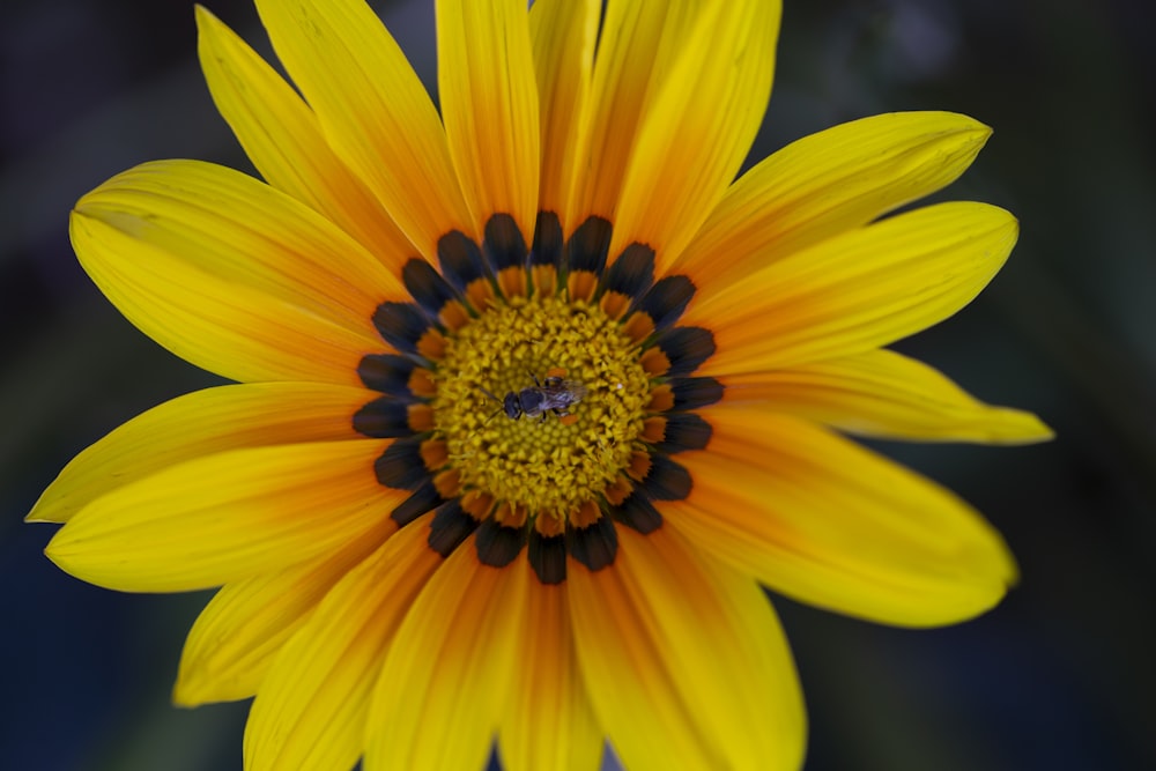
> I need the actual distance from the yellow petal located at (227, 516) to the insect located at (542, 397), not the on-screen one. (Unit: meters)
roughly 0.025 m
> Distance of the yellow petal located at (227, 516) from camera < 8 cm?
no
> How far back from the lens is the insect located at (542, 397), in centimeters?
roughly 11.2 cm
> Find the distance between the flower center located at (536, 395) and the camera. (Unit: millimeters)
roughly 112 mm
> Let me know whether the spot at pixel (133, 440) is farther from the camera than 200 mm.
no
